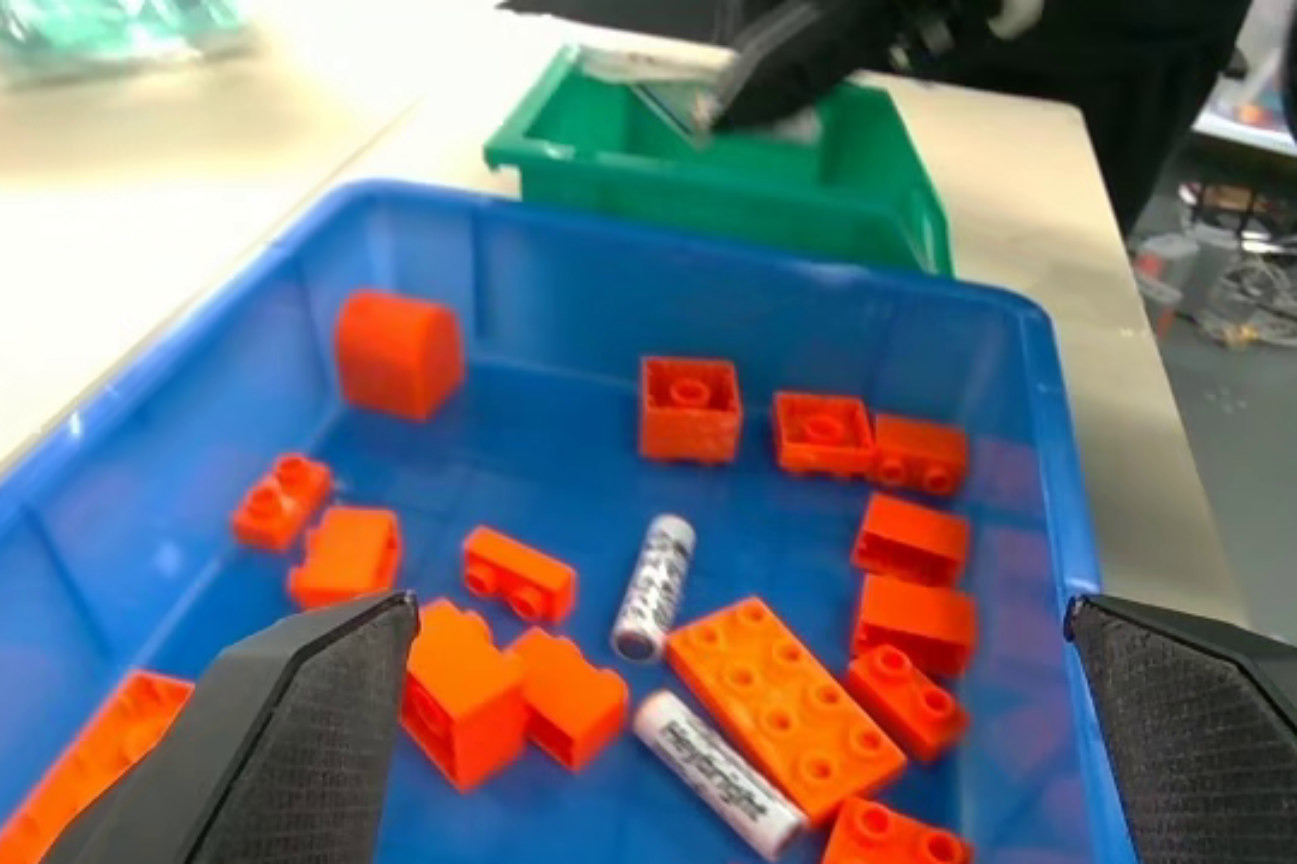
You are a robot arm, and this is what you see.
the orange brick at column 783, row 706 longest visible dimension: 59 millimetres
